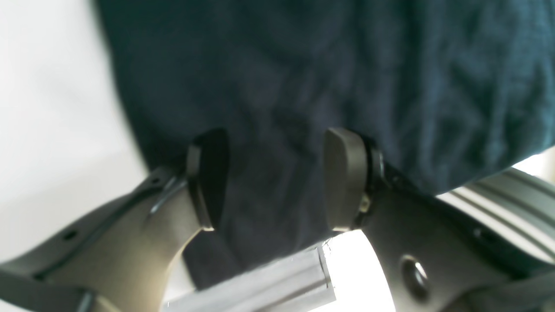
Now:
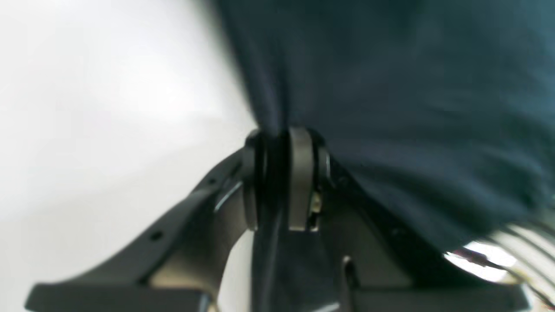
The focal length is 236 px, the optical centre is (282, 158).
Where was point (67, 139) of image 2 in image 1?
out of view
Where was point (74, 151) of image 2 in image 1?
out of view
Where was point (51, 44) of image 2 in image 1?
out of view
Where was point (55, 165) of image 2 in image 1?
out of view
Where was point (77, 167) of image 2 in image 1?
out of view
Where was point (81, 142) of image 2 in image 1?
out of view
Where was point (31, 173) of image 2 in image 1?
out of view
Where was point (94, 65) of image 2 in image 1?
out of view
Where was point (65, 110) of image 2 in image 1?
out of view
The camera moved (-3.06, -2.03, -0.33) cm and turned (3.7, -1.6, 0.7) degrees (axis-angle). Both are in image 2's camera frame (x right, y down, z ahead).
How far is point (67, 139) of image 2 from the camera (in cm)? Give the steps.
In image 1: out of view, so can't triangulate
Depth ≈ 10.1 cm
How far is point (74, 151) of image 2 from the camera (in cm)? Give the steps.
In image 1: out of view, so can't triangulate
Depth ≈ 10.3 cm
